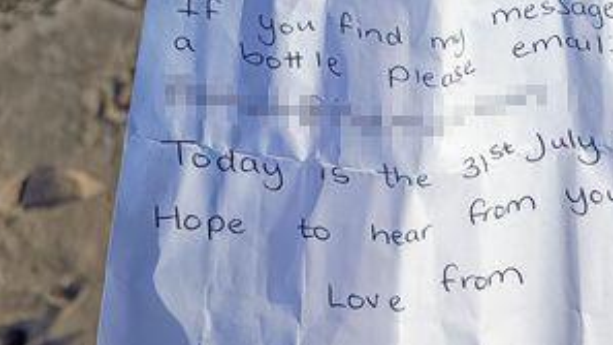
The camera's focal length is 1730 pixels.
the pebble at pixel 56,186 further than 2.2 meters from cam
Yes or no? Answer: No
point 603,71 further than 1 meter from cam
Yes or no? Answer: No
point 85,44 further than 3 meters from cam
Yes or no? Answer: No
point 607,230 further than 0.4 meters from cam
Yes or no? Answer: Yes
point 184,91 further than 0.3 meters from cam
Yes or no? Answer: Yes
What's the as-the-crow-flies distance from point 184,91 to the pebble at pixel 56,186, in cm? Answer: Approx. 50.9 centimeters
